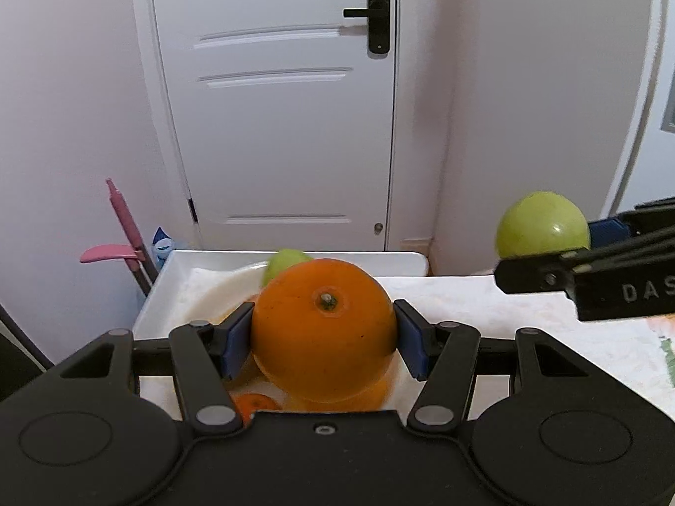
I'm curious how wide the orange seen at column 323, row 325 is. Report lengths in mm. approx. 51 mm
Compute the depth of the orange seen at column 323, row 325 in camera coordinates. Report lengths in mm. approx. 117 mm
